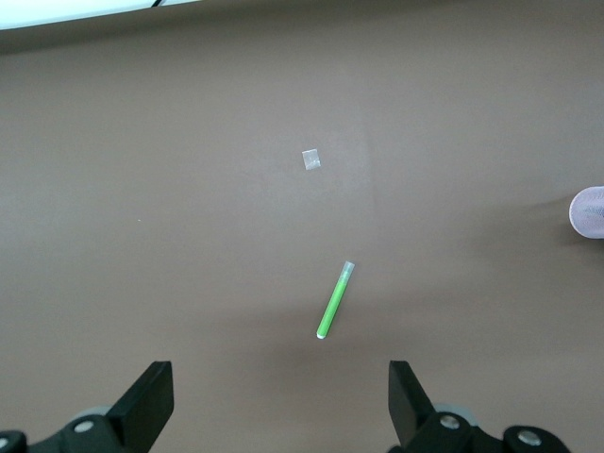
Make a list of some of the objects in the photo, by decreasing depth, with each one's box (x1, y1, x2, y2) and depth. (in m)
- clear tape piece: [302, 149, 321, 170], 0.586 m
- green marker: [317, 261, 355, 339], 0.582 m

